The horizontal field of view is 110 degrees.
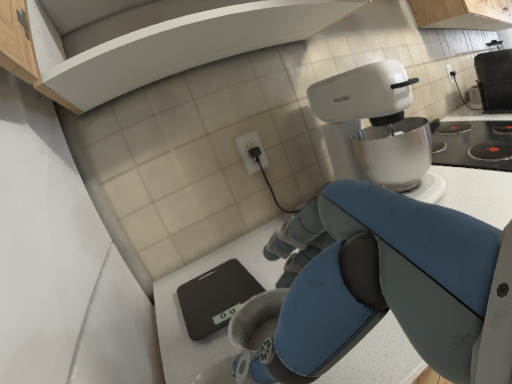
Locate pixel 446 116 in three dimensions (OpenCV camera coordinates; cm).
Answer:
(106.4, -42.2, 117.8)

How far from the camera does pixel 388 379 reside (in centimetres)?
23.5

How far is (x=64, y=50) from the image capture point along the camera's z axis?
50.1cm

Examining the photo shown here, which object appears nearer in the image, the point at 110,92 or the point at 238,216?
the point at 110,92

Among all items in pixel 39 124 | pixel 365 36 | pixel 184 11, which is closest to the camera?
pixel 39 124

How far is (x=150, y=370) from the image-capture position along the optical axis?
0.38 meters

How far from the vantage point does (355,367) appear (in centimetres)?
27.3

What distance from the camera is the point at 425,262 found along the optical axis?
7.3 centimetres

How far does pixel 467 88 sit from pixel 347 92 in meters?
1.41

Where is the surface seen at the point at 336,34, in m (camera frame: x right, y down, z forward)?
(0.300, -0.587, 0.840)

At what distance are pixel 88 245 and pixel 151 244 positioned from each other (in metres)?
0.26

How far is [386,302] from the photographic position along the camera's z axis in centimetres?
9.9

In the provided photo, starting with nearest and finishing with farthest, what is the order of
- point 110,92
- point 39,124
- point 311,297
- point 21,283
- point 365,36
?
1. point 311,297
2. point 21,283
3. point 39,124
4. point 110,92
5. point 365,36

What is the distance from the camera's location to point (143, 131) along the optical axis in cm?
64.5

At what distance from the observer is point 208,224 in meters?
0.75

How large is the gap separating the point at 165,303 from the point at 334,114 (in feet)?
2.08

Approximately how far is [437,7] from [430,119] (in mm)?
587

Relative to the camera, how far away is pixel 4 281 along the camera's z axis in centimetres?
16.0

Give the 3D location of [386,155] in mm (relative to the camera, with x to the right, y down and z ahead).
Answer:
(275, -77, 512)

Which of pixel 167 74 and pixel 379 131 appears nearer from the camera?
pixel 167 74

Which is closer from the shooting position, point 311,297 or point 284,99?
point 311,297

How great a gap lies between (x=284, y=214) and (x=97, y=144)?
1.925 ft

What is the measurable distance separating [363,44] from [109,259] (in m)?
1.12
